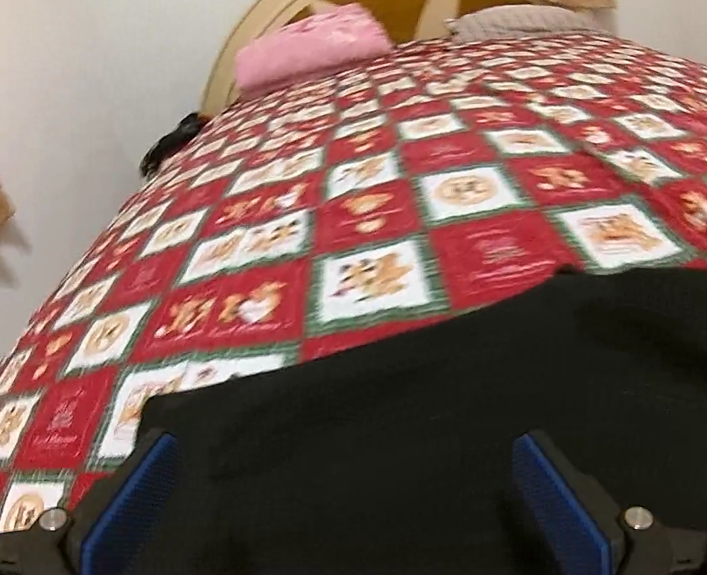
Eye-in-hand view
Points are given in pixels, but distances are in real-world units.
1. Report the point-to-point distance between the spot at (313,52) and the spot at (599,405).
The distance of the spot at (313,52) from the spot at (599,405) is about 1.32 m.
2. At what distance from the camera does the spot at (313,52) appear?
The range from the camera to the spot at (313,52) is 1.15 m.
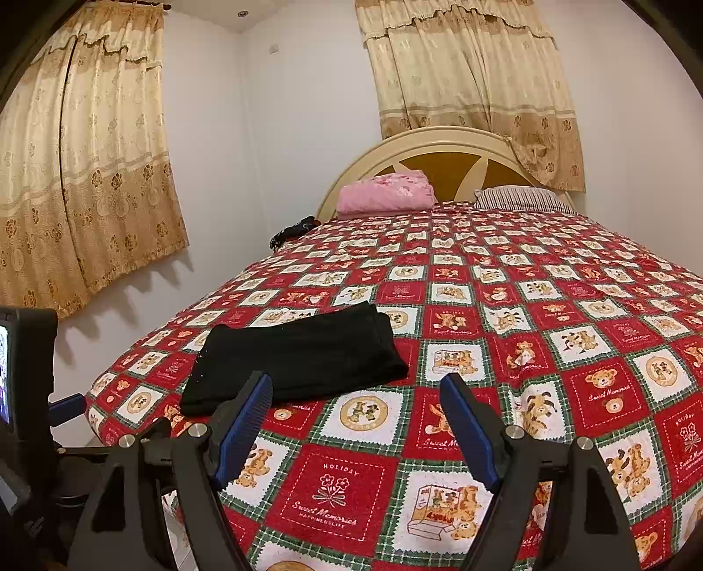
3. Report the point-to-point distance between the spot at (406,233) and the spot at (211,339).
The distance of the spot at (406,233) from the spot at (211,339) is about 0.83 m.
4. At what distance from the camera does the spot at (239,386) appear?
The range from the camera to the spot at (239,386) is 0.30 m.
